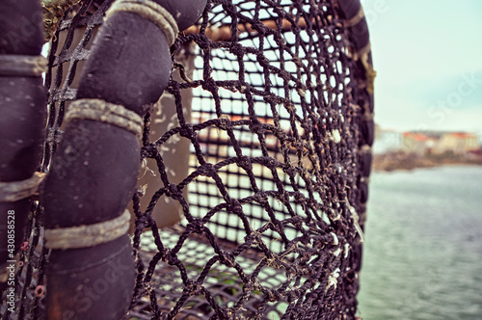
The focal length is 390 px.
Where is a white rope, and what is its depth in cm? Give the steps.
Position in the image: (88, 233)
Edges: (45, 242), (128, 225)
Apparent size = sqrt((128 - 45)**2 + (242 - 225)**2) = 85 px
Physical size ~ 5.2 cm
Distance from the camera = focal length * physical size / apparent size = 390 * 5.2 / 85 = 23.9 cm
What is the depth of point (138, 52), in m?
0.255
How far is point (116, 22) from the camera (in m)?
0.254
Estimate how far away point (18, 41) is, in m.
0.256
